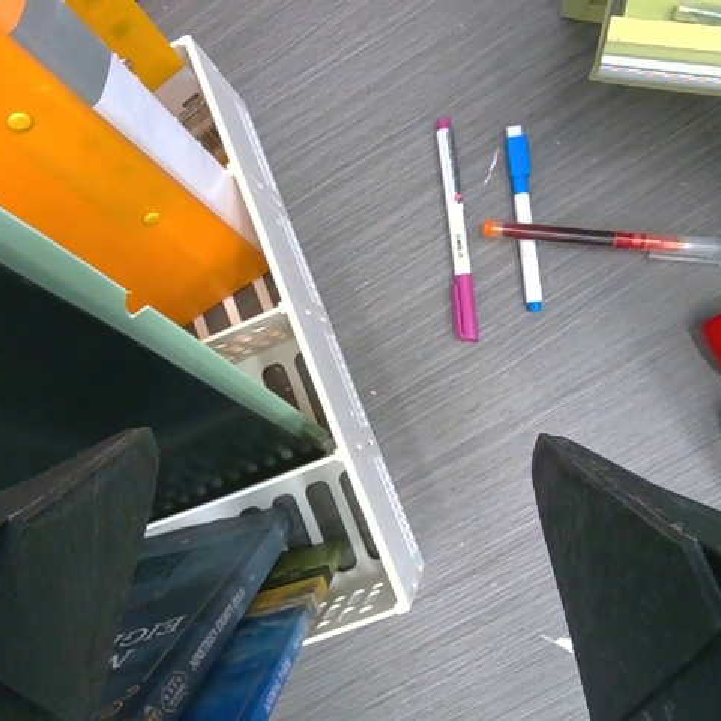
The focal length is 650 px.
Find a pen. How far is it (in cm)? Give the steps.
Location: (461, 292)
Opposite edges: (446, 117), (467, 341)
Apparent span = √((467 - 446)² + (341 - 117)²) = 225 px
Actual span ≈ 14.2 cm
Depth = focal length × actual span / apparent span = 650 × 14.2 / 225 = 41.0 cm
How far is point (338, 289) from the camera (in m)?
0.421
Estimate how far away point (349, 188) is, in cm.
42.3
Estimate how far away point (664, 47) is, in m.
0.262
